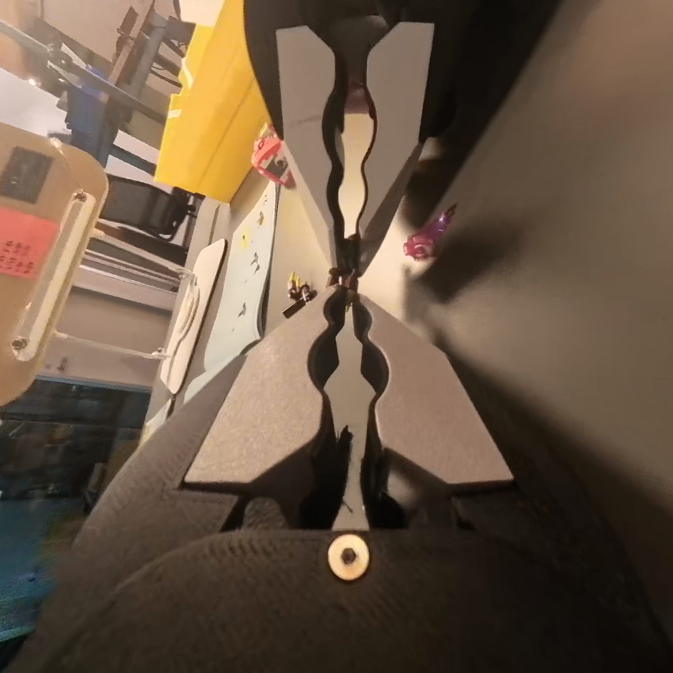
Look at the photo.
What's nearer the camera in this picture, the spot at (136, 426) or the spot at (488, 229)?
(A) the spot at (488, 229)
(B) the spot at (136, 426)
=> (A) the spot at (488, 229)
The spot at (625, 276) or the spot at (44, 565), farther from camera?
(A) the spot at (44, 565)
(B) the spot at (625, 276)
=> (A) the spot at (44, 565)
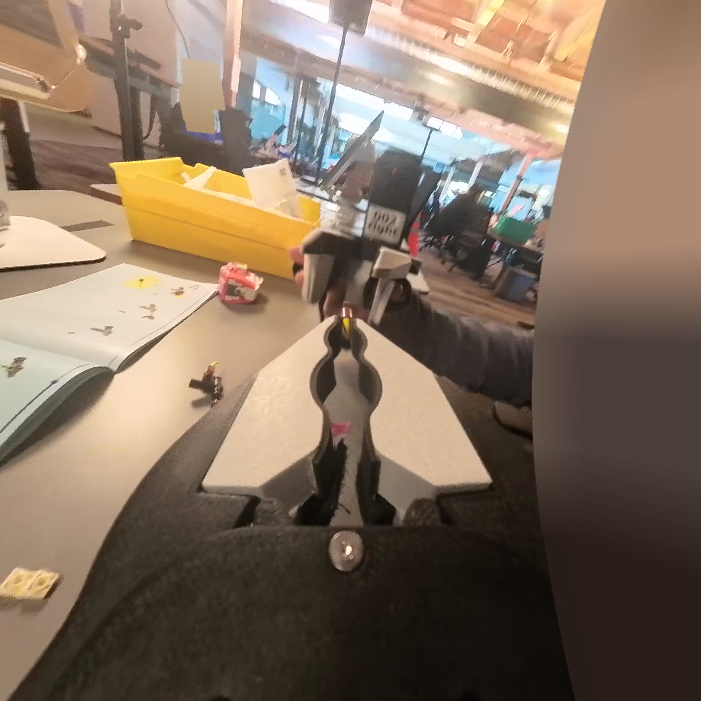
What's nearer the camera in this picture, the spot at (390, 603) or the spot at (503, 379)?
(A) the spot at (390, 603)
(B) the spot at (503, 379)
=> (A) the spot at (390, 603)
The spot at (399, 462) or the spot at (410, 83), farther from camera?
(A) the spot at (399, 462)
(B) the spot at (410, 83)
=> (B) the spot at (410, 83)
